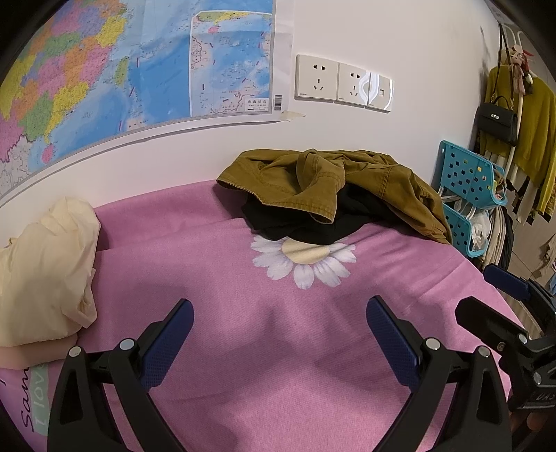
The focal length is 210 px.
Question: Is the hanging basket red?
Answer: No, it's blue.

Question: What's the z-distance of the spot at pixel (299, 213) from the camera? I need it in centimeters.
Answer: The depth is 29.7 cm.

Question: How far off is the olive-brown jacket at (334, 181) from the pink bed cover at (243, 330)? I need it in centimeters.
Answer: Estimated: 19.4 cm.

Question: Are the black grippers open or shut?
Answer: The grippers are open.

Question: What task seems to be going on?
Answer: The grippers seem to be about to handle or tidy the clothing on the bed.

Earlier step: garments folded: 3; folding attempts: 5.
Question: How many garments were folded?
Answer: 3 garments were folded.

